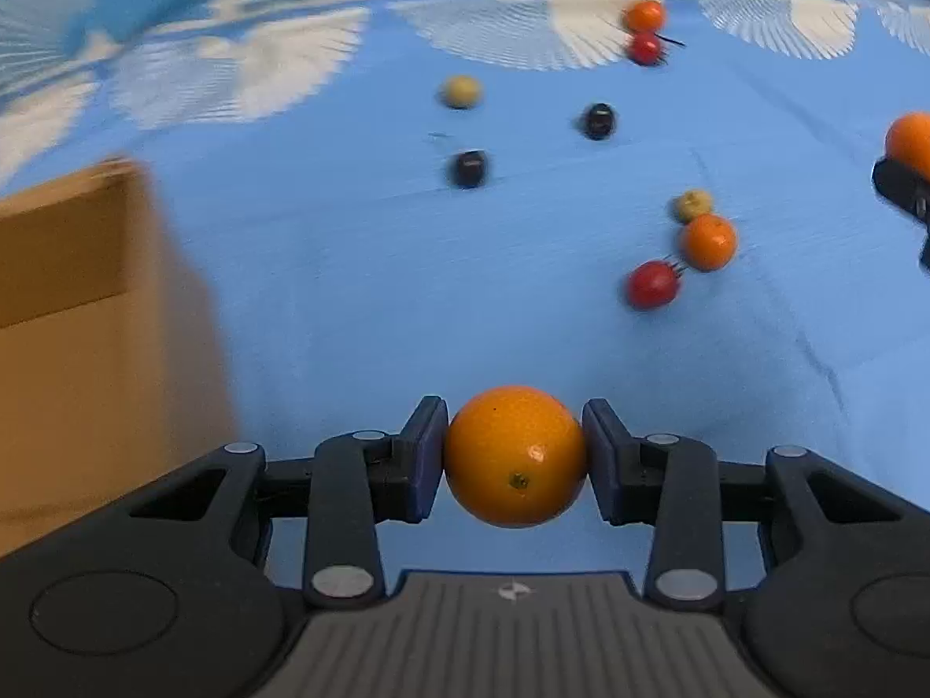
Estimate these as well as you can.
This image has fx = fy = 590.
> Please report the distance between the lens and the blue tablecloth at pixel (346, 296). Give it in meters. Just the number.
0.367
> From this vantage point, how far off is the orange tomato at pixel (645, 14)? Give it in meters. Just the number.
0.528
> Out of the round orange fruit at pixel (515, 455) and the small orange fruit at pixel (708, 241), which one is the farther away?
small orange fruit
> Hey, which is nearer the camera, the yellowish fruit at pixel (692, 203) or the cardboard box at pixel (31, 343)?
cardboard box
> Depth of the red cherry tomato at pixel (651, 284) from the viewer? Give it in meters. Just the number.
0.369
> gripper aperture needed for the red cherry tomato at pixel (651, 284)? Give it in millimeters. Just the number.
37
